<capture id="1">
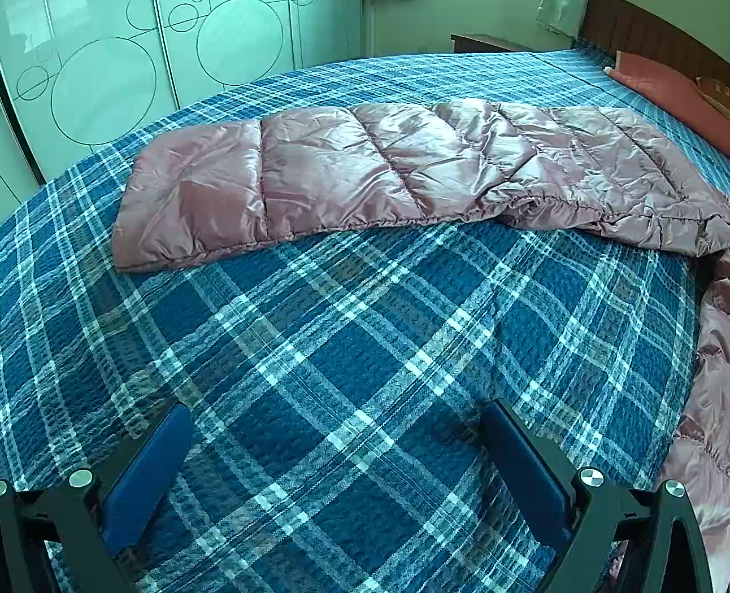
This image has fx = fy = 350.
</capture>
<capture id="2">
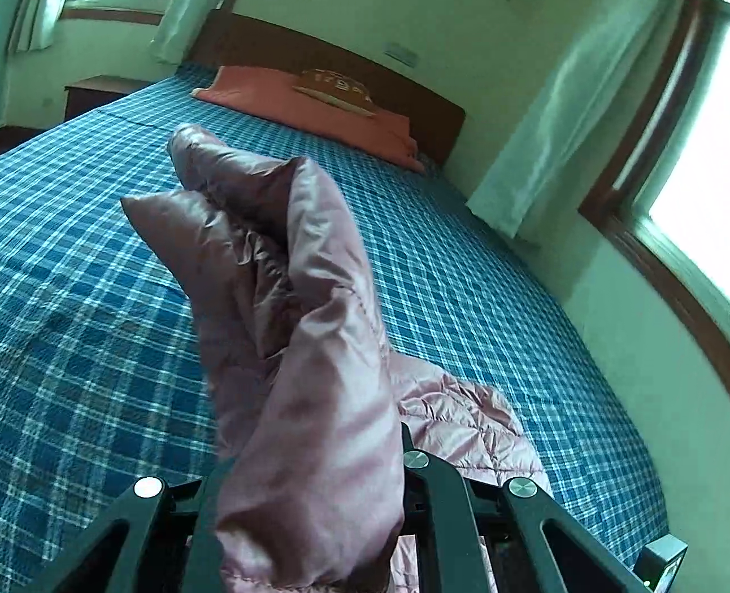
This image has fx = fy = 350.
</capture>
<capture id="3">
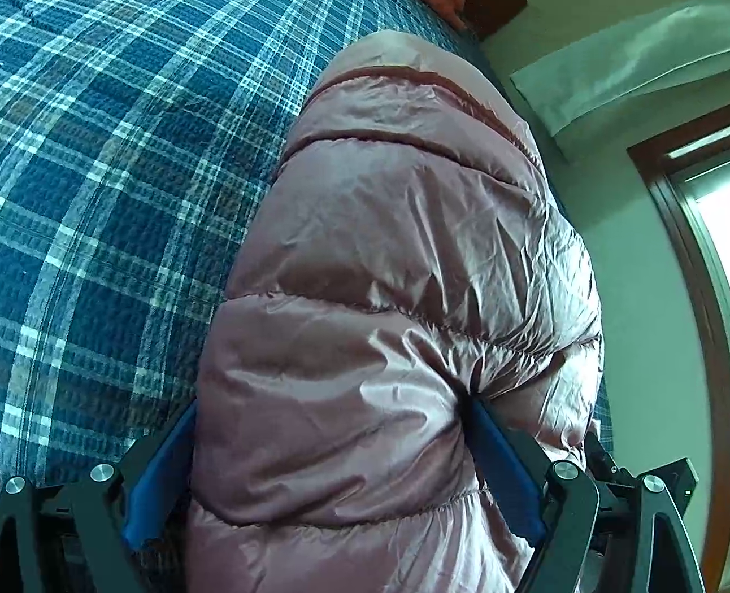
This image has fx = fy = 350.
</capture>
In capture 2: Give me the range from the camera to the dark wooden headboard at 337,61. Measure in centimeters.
144.6cm.
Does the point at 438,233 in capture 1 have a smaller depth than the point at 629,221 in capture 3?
Yes.
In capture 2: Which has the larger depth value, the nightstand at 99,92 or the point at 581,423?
The nightstand at 99,92.
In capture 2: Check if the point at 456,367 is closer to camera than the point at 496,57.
Yes.
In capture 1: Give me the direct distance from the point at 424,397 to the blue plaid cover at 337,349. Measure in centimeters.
3.4cm.
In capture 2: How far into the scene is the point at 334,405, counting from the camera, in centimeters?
7.0cm.
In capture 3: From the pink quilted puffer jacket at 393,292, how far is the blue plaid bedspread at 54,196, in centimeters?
11.5cm.
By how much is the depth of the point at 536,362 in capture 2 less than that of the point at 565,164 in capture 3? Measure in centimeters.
22.0cm.
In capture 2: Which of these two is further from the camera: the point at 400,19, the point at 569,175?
The point at 400,19.
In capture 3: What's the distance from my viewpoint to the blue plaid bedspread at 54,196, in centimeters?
7.9cm.
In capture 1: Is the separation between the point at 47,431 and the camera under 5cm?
No.
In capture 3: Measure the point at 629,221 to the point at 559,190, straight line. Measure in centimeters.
23.8cm.
